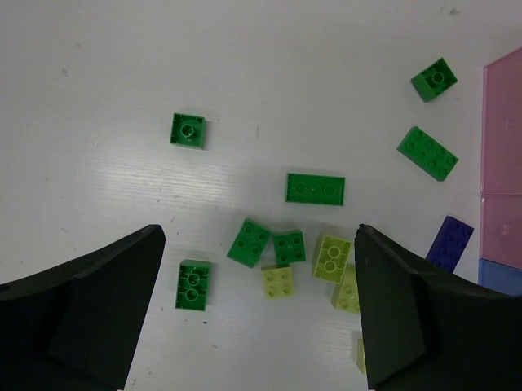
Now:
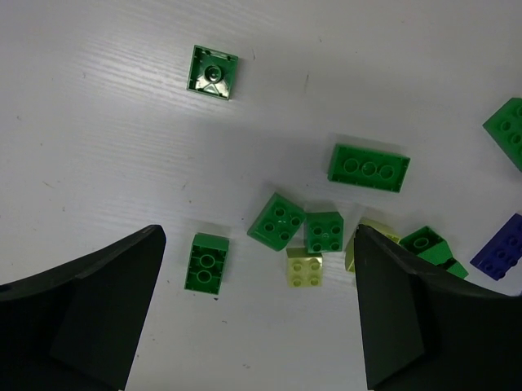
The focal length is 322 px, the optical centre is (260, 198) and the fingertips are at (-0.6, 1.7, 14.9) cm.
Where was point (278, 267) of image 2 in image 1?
[255, 284]
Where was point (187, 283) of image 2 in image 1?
[177, 303]
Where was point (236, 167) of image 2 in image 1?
[212, 200]
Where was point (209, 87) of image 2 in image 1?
[186, 141]
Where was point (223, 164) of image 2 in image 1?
[201, 199]
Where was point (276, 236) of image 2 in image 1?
[248, 251]
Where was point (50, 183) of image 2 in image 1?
[66, 228]
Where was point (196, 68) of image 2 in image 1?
[175, 128]
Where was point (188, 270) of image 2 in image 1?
[177, 291]
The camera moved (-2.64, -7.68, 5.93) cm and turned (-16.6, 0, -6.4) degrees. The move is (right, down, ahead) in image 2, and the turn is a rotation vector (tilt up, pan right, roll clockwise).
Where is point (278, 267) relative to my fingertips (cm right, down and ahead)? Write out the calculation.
Match in image 1: (255, 284)
Lens distortion: small
Without the rotation = (255, 284) rotated by (16.6, 0, 6.4) degrees = (251, 188)
Parallax in y = 188 - 267 = -79 px
Pixels from centre = 188 - 198 = -10 px
Depth = (focal length * move down - pixels from centre * move ahead) / parallax = (322 * (-7.68) - (-10) * 5.93) / (-79) = (-2472.96 - (-59.3)) / (-79) = -2413.66 / (-79) = 30.6 cm
Right of the camera = (x - centre x) * depth / focal length = (278 - 260) * 30.6 / 322 = 1.7 cm
Down from the camera = (y - centre y) * depth / focal length = (267 - 198) * 30.6 / 322 = 6.6 cm
From the fingertips = (right, down, depth) - fingertips = (1.7, 6.6, 30.6) - (-0.6, 1.7, 14.9) = (2.3, 4.9, 15.7) cm
Is that point where the fingertips would close? no
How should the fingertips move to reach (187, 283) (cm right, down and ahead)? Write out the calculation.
Match in image 1: (177, 303)
Lens distortion: small
Without the rotation = (177, 303) rotated by (16.6, 0, 6.4) degrees = (175, 197)
Parallax in y = 197 - 283 = -86 px
Pixels from centre = 197 - 198 = -1 px
Depth = (focal length * move down - pixels from centre * move ahead) / parallax = (322 * (-7.68) - (-1) * 5.93) / (-86) = (-2472.96 - (-5.93)) / (-86) = -2467.03 / (-86) = 28.7 cm
Right of the camera = (x - centre x) * depth / focal length = (187 - 260) * 28.7 / 322 = -6.5 cm
Down from the camera = (y - centre y) * depth / focal length = (283 - 198) * 28.7 / 322 = 7.6 cm
From the fingertips = (right, down, depth) - fingertips = (-6.5, 7.6, 28.7) - (-0.6, 1.7, 14.9) = (-5.9, 5.9, 13.8) cm
Is that point where the fingertips would close? no
